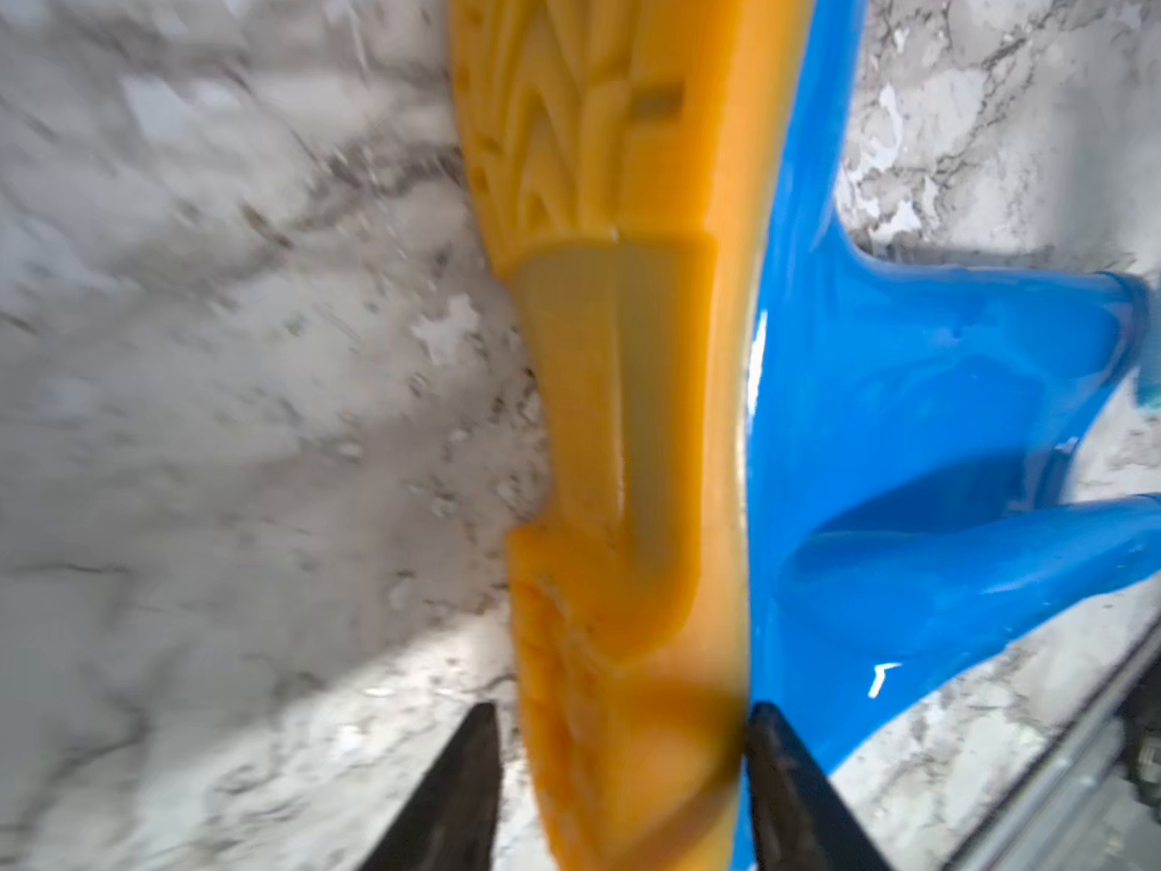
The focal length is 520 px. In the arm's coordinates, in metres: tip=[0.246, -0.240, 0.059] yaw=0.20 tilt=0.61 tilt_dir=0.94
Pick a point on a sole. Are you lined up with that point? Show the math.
Sole: pixel (625, 65)
Spot straight below the gripper: (614, 722)
Offset right in the picture ≈ -0.011 m, after correcting for the viewing angle (in raw pixels, the point is right of the landing spot)
Offset up in the picture ≈ 0.094 m
Picture right, in the arm's axes = (cos(yaw), sin(yaw)) = (cos(0.20), sin(0.20)) = (0.980, 0.199)
Picture up, in the arm's axes = (-sin(yaw), cos(yaw)) = (-0.199, 0.980)
Move = offset right * picture right + offset up * picture up = -0.011 * (0.980, 0.199) + 0.094 * (-0.199, 0.980) = (-0.029, 0.090) m
Goal = tip + move = (0.246, -0.240) + (-0.029, 0.090) = (0.217, -0.150) m
Distance to move = sqrt((-0.029)^2 + 0.090^2) = 0.095 m
Lined up (within 0.02 m)? 0.095 >= 0.02, so no
